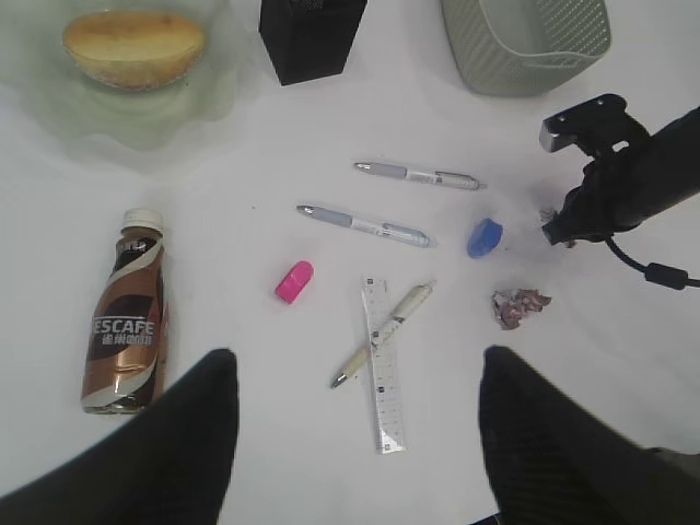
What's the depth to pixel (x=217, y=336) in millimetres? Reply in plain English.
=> The distance between the lens and pixel (x=217, y=336) is 475 millimetres.
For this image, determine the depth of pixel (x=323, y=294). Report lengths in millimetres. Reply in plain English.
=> Pixel (x=323, y=294) has a depth from the camera of 509 millimetres.
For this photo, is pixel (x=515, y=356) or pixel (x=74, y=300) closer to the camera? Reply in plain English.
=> In the comparison between pixel (x=515, y=356) and pixel (x=74, y=300), the closer to the camera is pixel (x=515, y=356).
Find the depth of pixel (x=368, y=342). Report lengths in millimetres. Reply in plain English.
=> From the lens, pixel (x=368, y=342) is about 501 millimetres away.
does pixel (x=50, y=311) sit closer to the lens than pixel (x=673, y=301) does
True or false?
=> True.
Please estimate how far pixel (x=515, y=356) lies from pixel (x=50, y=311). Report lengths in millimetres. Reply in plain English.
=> The distance separating pixel (x=515, y=356) and pixel (x=50, y=311) is roughly 441 millimetres.
